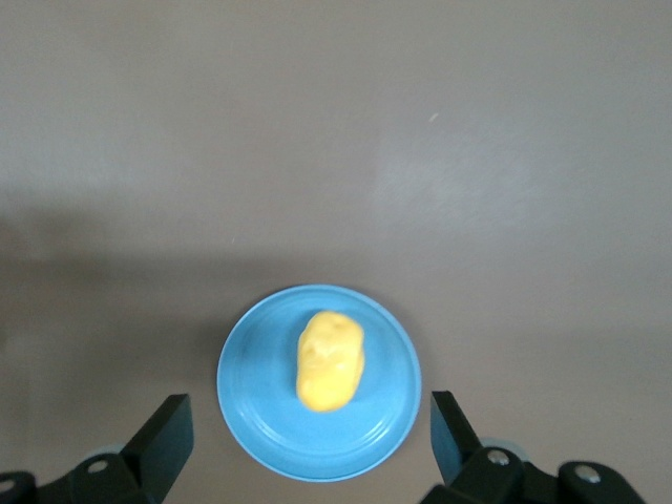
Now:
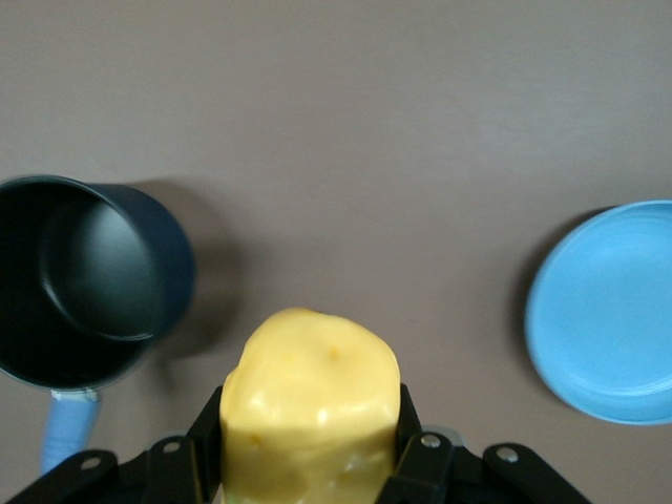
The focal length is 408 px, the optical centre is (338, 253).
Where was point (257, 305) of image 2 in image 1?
out of view
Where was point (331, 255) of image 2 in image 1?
[67, 284]
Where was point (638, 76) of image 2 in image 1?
[338, 174]
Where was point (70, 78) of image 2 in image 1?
out of view
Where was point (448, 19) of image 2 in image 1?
[186, 99]
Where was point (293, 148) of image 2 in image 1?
[45, 185]
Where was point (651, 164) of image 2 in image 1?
[345, 250]
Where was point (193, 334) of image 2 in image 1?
out of view
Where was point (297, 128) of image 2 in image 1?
[51, 169]
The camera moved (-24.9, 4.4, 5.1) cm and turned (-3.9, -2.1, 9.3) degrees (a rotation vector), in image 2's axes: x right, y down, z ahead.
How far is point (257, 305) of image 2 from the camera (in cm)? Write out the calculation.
Same point in image 1: out of view, so can't triangulate
Estimated depth ≈ 38.6 cm
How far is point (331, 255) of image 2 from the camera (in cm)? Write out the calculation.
Same point in image 1: (67, 284)
Lens distortion: small
With the camera's turn undone = (67, 284) rotated by (3.9, 2.1, -9.3) degrees = (96, 297)
Disparity in x = 96 - 331 = -235 px
Pixels from centre = 96 - 338 = -242 px
Depth = (focal length · move right - pixels from centre · move ahead) / disparity = (408 · (-24.9) - (-242) · 5.1) / (-235) = (-10159.2 - (-1234.2)) / (-235) = -8925 / (-235) = 38.0 cm
